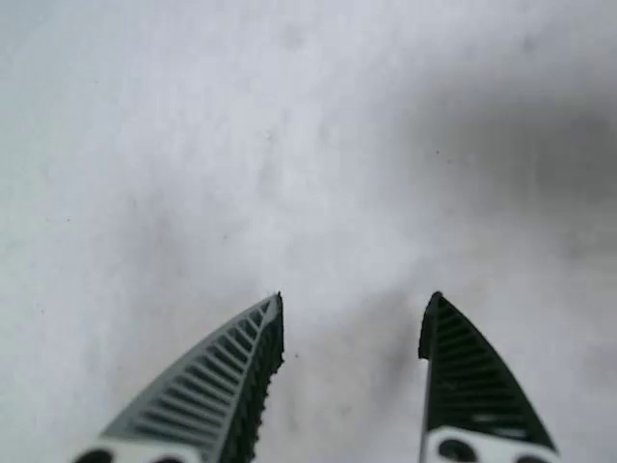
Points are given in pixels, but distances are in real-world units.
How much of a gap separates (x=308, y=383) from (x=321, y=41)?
0.416 feet

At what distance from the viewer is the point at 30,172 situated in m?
0.216

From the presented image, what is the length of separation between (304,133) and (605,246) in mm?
104

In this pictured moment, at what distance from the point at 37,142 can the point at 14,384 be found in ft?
0.378

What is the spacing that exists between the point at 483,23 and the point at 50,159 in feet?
0.651

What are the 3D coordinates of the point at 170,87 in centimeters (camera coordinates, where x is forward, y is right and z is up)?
(19.3, -6.1, 6.4)

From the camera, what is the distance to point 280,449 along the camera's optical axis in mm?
148

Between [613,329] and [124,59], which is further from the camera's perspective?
[124,59]

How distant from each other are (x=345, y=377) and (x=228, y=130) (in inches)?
4.16

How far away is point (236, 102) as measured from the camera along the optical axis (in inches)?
7.04

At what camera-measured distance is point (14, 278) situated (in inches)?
8.12

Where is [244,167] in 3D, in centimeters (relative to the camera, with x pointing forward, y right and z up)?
(17.2, -2.5, 2.6)

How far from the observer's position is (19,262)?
207 mm

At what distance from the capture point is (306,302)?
6.07 inches

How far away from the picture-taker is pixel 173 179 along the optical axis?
0.184m

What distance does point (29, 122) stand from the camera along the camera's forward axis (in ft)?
0.729

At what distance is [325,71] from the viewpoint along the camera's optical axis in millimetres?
166

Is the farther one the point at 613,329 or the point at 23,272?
the point at 23,272

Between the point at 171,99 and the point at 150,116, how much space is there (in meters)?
0.012

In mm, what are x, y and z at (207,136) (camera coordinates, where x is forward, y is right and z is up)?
(182, -42, 40)
